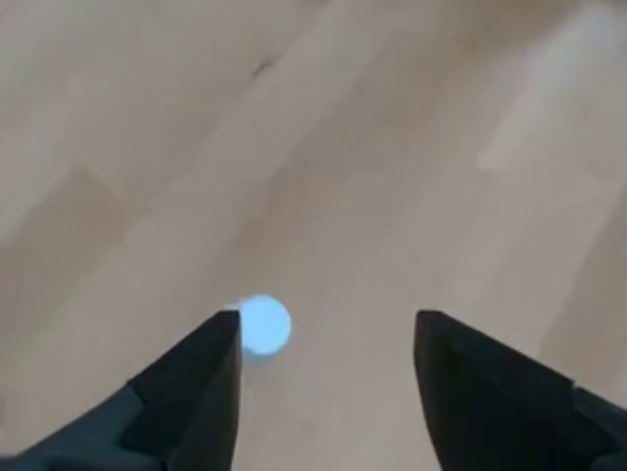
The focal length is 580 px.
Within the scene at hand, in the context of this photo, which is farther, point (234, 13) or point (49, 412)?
point (234, 13)

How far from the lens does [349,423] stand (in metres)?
0.323

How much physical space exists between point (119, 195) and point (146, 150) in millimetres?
32

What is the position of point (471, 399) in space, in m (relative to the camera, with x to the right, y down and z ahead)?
(0.023, 0.024, 0.086)

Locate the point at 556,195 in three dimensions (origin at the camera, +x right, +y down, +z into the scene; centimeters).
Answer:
(16.2, -2.7, 41.0)

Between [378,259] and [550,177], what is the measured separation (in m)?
0.144

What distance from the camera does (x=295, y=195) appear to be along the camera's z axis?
0.358 meters

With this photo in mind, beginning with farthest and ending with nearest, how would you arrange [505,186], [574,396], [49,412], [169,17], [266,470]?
[505,186] > [169,17] > [266,470] > [49,412] > [574,396]

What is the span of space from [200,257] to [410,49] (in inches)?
8.31

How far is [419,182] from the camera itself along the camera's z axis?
0.384 meters

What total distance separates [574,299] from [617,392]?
0.062m

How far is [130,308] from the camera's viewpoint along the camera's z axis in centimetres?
31.0

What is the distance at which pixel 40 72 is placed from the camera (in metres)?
0.338

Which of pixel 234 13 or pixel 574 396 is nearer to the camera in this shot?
pixel 574 396

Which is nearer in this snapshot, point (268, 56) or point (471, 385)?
point (471, 385)

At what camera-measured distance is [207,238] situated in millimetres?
334

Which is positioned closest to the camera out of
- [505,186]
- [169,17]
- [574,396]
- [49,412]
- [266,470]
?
[574,396]

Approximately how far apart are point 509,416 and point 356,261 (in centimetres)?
27.9

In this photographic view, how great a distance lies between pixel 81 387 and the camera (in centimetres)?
29.0

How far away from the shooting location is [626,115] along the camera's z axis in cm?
45.0

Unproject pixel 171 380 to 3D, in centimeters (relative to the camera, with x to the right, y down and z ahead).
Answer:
(-1.9, 2.0, 7.8)

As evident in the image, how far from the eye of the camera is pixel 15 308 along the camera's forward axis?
29.3 centimetres

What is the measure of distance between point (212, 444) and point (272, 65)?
329 mm
